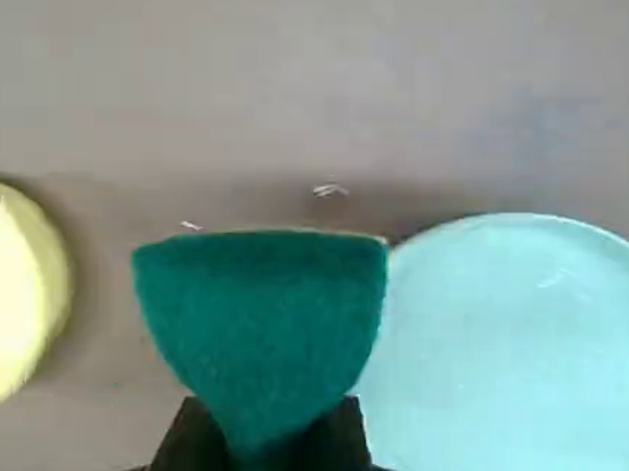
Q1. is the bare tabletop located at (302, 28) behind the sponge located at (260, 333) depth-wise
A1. yes

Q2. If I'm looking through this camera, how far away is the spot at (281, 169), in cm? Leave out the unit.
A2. 26.9

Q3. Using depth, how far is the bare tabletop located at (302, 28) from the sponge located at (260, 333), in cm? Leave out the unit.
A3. 18.0

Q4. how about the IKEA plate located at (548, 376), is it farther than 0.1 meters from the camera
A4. yes

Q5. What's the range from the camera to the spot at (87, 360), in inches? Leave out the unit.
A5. 11.6

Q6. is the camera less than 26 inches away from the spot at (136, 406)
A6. yes

